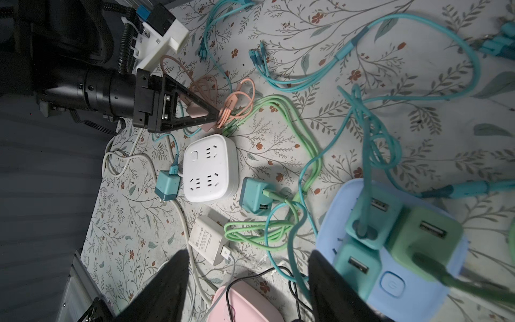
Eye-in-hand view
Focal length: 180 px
Query: Sweeping the gripper from the image's right edge toward its left edge, which object does it meet first, the white adapter seen at column 210, row 172 or the teal charger seen at column 387, row 205?
Result: the teal charger
Query: If a point cloud filter discards everything nearer than a cutoff distance, which of the white adapter seen at column 210, row 172 or the teal charger seen at column 387, row 205 could survive while the other is cut?
Result: the white adapter
Query: Sweeping a sheet leftward across the whole view, which ends up covered first: the white adapter seen at column 210, row 172 or the teal charger seen at column 387, row 205?
Result: the teal charger
